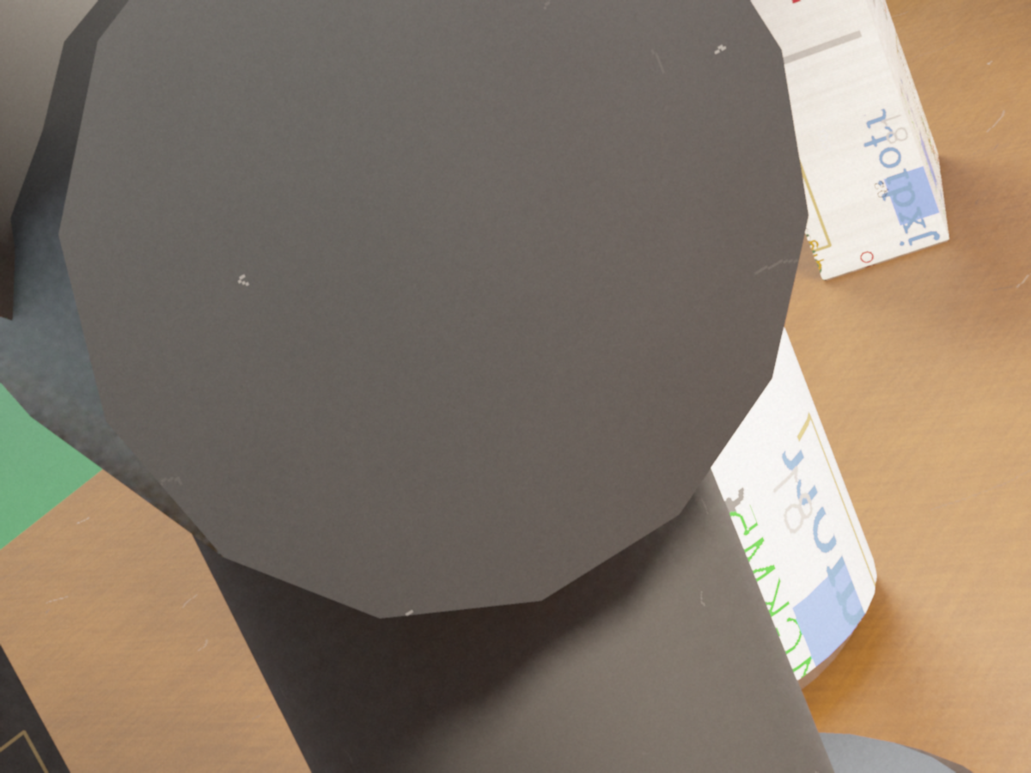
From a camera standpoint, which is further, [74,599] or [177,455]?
[74,599]

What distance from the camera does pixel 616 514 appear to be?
223 mm

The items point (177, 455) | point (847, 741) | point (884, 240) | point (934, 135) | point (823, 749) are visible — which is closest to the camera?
point (177, 455)

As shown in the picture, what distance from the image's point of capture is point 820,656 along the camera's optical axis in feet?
1.30

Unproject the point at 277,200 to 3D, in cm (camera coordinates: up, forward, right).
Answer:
(1.8, 20.2, -2.3)

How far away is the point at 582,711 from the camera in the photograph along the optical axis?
0.24 m

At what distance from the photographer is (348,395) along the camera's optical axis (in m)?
0.21

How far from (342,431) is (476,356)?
16mm

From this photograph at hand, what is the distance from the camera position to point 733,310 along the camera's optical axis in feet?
0.74

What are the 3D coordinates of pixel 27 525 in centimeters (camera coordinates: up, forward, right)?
(-20.4, 308.2, -71.8)

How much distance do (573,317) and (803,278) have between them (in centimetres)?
40.8

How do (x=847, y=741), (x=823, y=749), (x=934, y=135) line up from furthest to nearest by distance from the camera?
(x=934, y=135) > (x=847, y=741) > (x=823, y=749)

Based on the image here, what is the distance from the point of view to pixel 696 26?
218 mm

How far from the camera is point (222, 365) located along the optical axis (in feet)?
0.66

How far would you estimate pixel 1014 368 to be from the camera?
0.50 metres

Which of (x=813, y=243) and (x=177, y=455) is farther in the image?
(x=813, y=243)

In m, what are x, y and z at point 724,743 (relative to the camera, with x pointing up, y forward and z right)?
(-0.043, 0.250, 0.025)

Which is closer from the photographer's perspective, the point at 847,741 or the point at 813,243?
the point at 847,741

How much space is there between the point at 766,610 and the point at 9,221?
110mm

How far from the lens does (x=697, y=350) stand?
22.4 centimetres

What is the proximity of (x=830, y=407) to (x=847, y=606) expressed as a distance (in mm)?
125

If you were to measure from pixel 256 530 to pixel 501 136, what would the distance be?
0.05 metres
